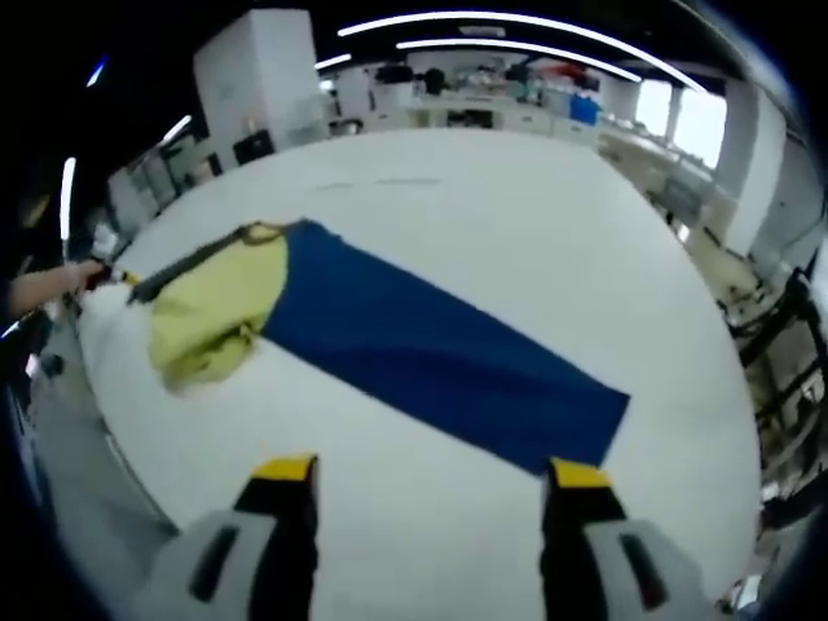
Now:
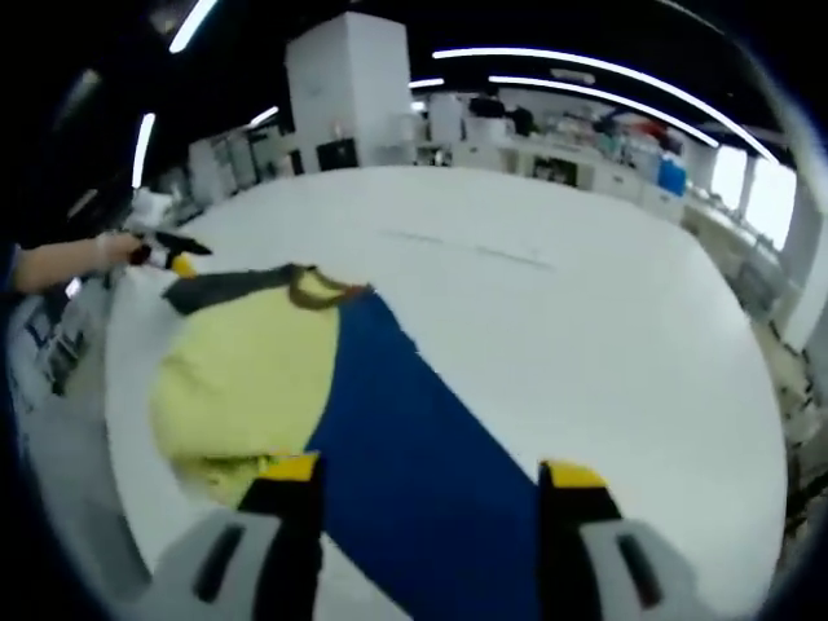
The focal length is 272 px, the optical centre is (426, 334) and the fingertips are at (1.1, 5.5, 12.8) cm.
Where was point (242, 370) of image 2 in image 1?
[218, 294]
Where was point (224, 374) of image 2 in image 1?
[203, 297]
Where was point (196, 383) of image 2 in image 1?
[183, 309]
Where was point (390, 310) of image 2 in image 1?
[327, 229]
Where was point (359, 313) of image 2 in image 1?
[301, 235]
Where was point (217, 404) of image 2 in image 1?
[203, 314]
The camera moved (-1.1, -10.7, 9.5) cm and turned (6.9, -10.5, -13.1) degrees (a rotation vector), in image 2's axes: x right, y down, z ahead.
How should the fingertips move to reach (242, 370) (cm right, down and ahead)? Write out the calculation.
In image 1: (218, 294)
Lens distortion: too large to triangulate
Depth ≈ 23.0 cm
Right of the camera ≈ -18.7 cm
Down from the camera ≈ 3.7 cm
Offset = (right, down, depth) − fingertips = (-18.7, 3.7, 23.0) − (1.1, 5.5, 12.8) = (-19.8, -1.8, 10.2) cm
Between the fingers? no
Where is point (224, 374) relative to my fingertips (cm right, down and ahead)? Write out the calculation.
In image 1: (203, 297)
Lens distortion: too large to triangulate
Depth ≈ 22.4 cm
Right of the camera ≈ -21.0 cm
Down from the camera ≈ 4.2 cm
Offset = (right, down, depth) − fingertips = (-21.0, 4.2, 22.4) − (1.1, 5.5, 12.8) = (-22.1, -1.3, 9.6) cm
Between the fingers? no
